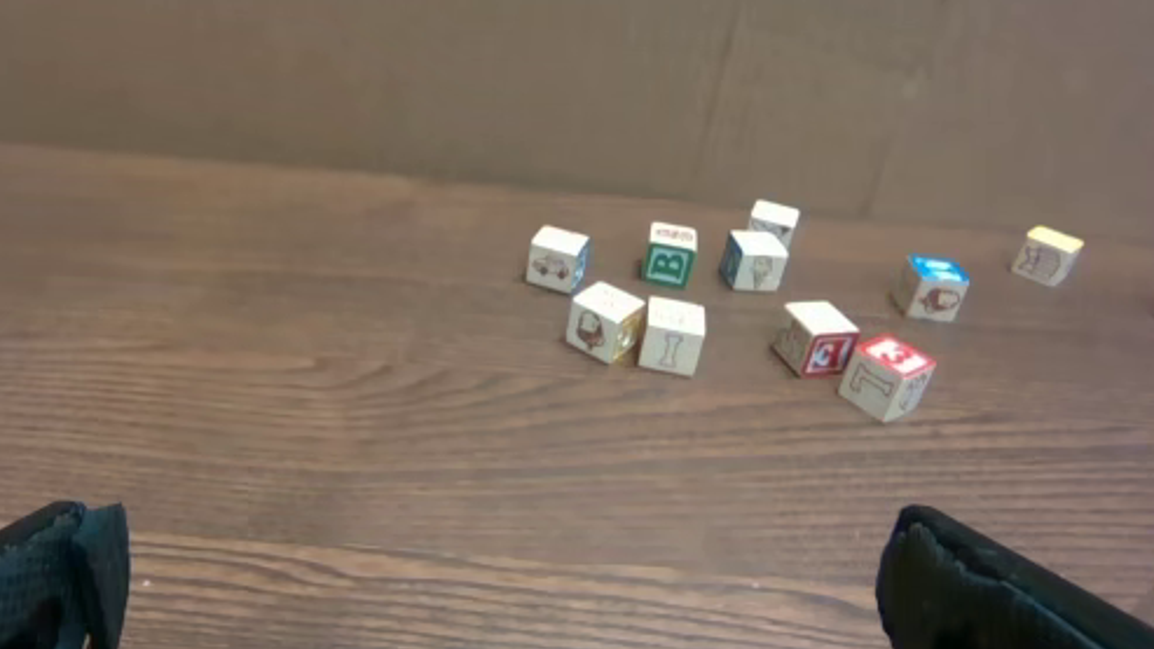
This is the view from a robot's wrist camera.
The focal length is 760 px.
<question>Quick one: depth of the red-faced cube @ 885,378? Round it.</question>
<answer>About 39 cm.</answer>
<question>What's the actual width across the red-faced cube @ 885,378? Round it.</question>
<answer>About 4 cm.</answer>
